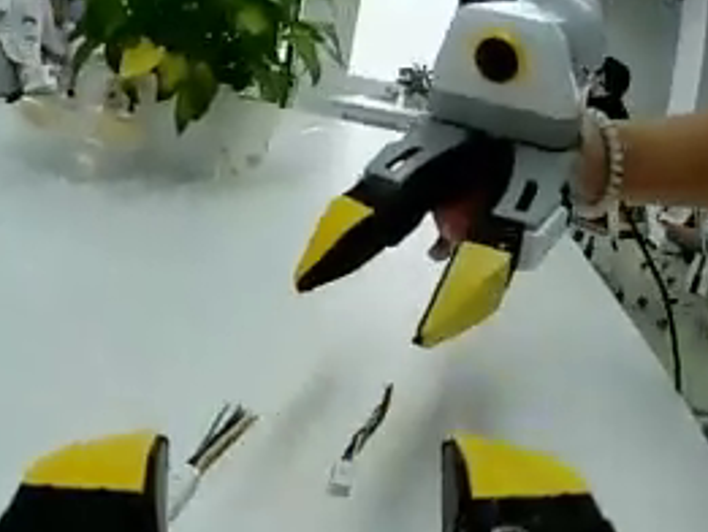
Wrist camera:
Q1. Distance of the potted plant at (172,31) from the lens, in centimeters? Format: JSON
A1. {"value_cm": 61.4}

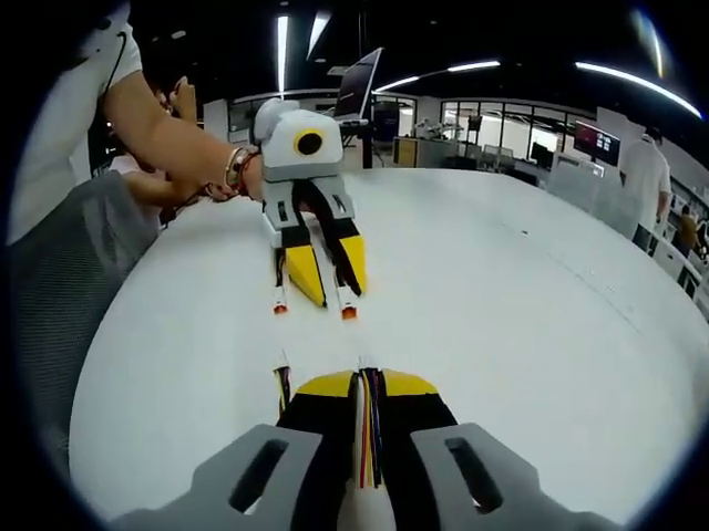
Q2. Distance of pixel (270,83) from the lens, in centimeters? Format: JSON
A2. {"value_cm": 413.9}

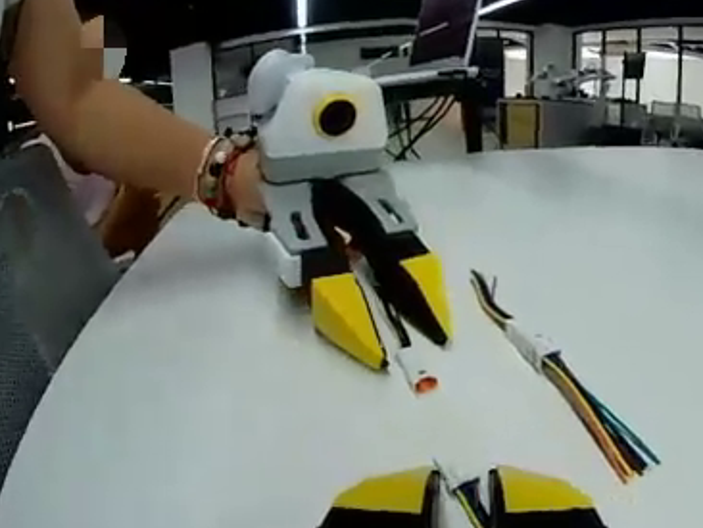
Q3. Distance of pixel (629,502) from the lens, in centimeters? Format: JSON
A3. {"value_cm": 8.9}

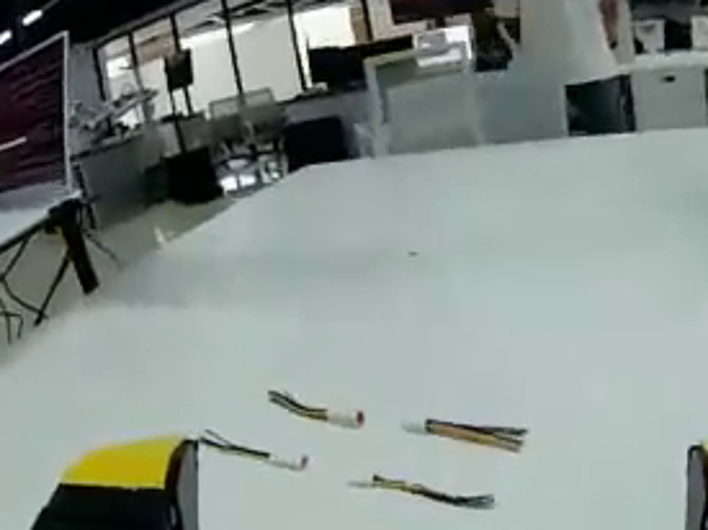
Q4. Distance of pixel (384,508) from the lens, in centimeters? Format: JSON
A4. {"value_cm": 29.5}

